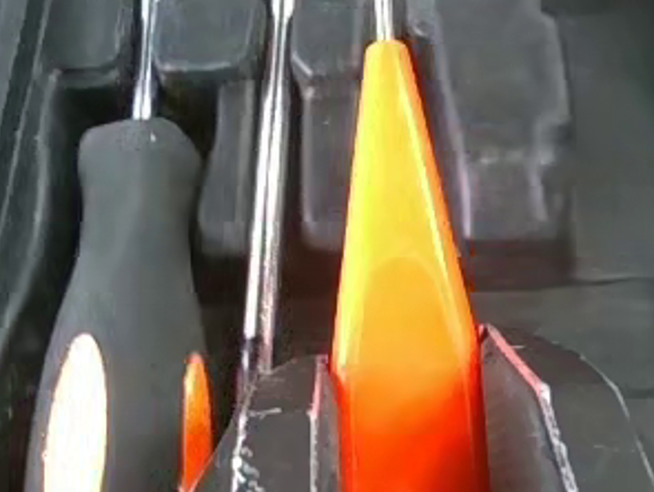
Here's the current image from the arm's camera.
- distance camera to pixel column 83, row 278: 119 millimetres
- pixel column 382, row 238 depth (from camera): 101 millimetres
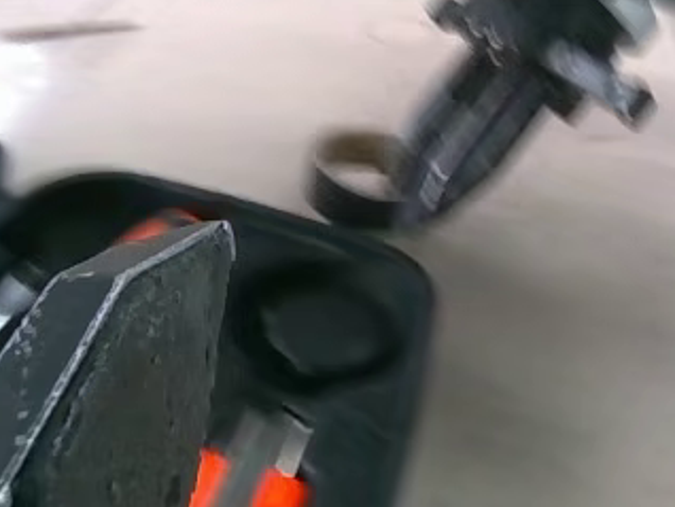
- distance camera to pixel column 251, row 185: 340 millimetres
- pixel column 612, row 459 depth (from camera): 245 millimetres
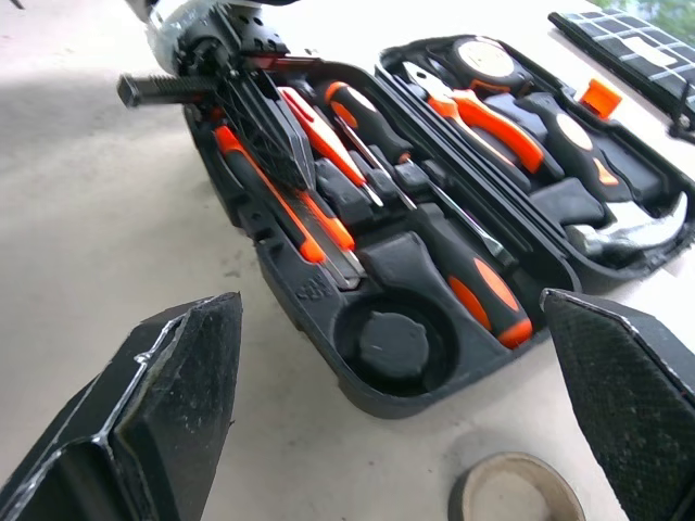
- distance camera to pixel column 551, row 94: 327 millimetres
- pixel column 362, row 394 depth (from camera): 182 millimetres
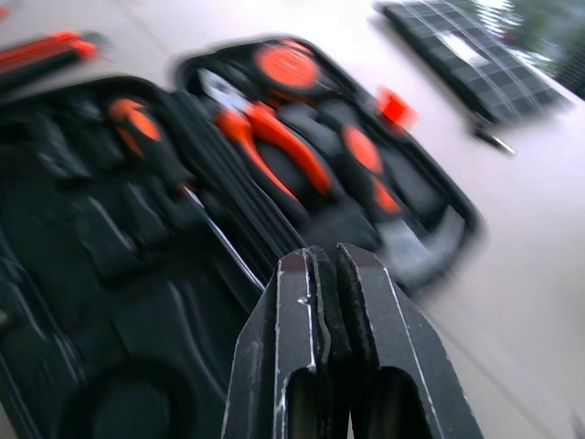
- distance camera to pixel column 52, row 248: 207 millimetres
- pixel column 219, row 275 depth (from camera): 211 millimetres
